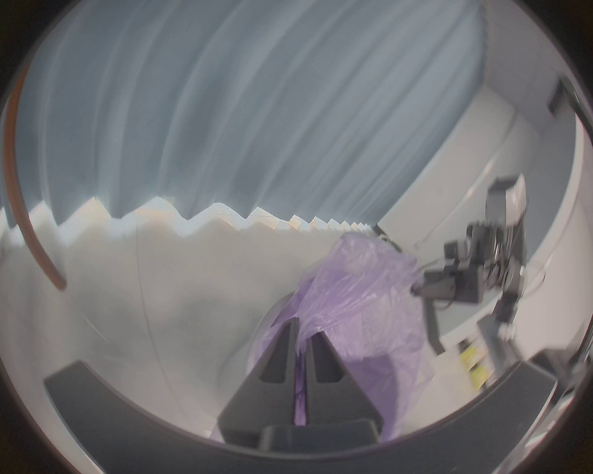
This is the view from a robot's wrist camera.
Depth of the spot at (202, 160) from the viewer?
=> 341 millimetres
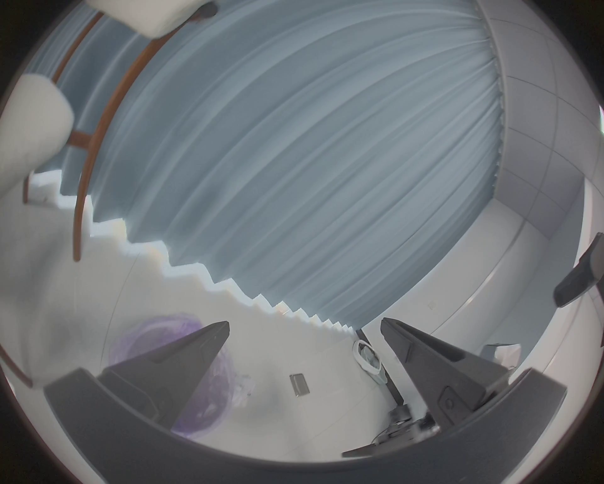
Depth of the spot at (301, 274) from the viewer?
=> 855 millimetres
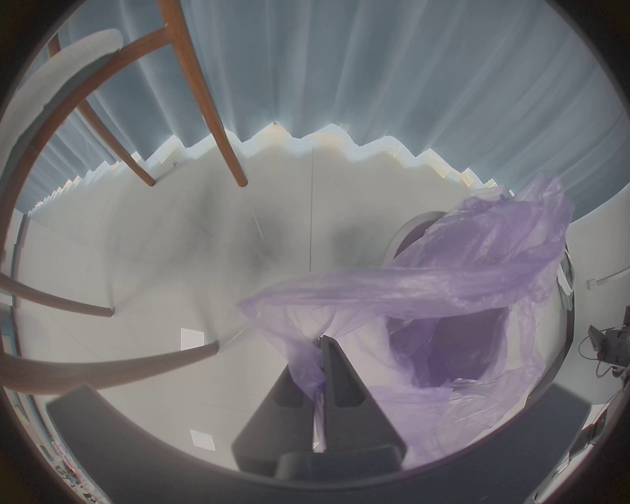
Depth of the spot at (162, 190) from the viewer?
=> 405 millimetres
